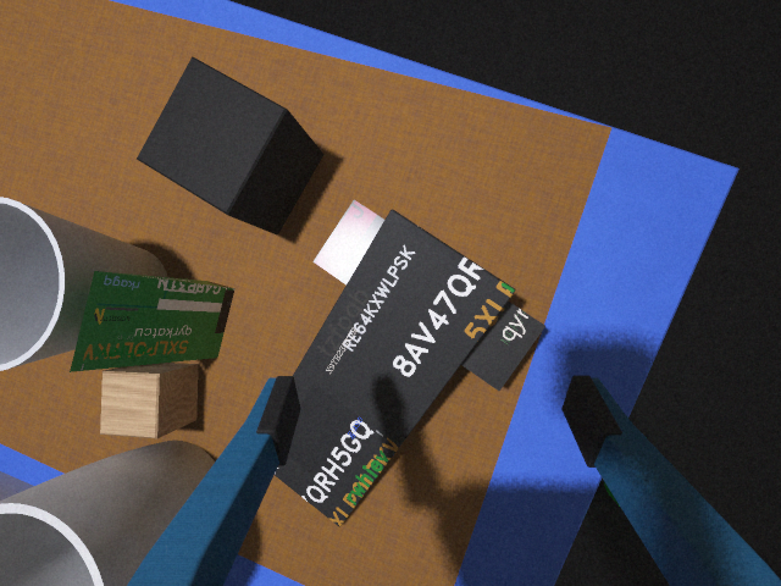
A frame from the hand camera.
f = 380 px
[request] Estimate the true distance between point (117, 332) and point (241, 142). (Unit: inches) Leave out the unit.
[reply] 5
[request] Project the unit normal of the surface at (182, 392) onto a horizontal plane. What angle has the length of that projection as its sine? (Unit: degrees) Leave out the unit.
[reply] 90
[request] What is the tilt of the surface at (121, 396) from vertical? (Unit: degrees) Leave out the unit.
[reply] 90
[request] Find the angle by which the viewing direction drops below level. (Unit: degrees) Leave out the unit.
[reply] 82
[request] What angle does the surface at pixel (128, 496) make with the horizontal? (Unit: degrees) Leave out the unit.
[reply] 88
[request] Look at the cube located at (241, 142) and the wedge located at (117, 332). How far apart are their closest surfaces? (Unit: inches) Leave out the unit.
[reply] 2
